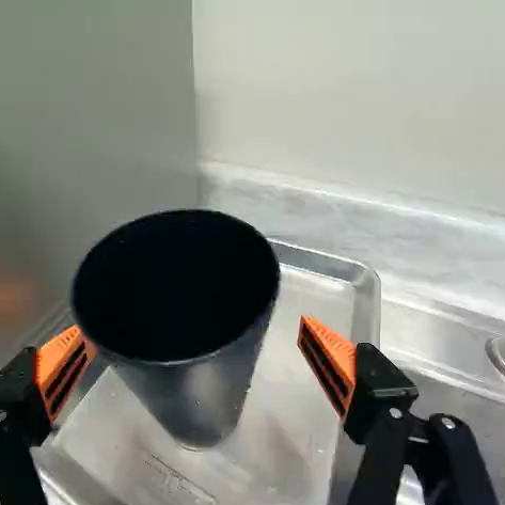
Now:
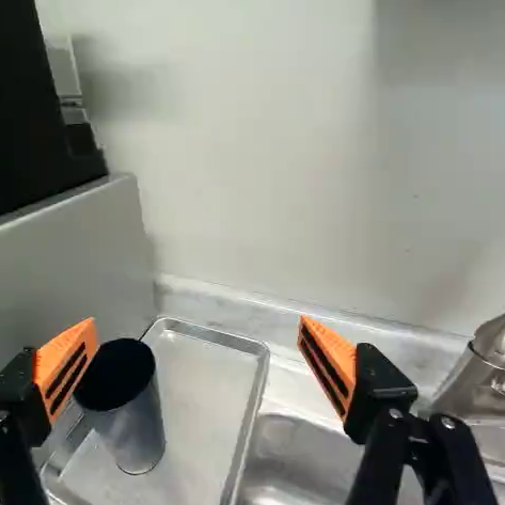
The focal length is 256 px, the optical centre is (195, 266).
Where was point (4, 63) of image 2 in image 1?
out of view
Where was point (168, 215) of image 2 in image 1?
[229, 40]
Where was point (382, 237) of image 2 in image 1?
out of view
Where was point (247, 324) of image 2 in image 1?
[335, 237]
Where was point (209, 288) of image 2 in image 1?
[282, 181]
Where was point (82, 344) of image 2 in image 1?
on the gripper
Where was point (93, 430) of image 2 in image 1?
[110, 369]
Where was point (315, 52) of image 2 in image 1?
out of view
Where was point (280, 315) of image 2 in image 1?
[401, 222]
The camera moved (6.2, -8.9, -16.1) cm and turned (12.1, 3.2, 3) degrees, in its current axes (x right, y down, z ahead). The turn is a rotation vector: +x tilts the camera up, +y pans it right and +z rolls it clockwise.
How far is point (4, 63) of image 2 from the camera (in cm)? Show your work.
Match in image 1: out of view, so can't triangulate
Estimated depth ≈ 23.1 cm
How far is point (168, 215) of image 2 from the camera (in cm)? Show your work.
Match in image 1: (229, 40)
Lens distortion: small
With the camera's turn undone = (229, 40) rotated by (-12.1, -3.2, -3) degrees = (202, 122)
Shift in y = 122 - 215 = -93 px
Pixels from centre = 122 - 266 = -144 px
Depth = (focal length * move down - pixels from centre * move ahead) / shift = (256 * (-8.9) - (-144) * (-16.1)) / (-93) = (-2278.4 - 2318.4) / (-93) = -4596.8 / (-93) = 49.4 cm
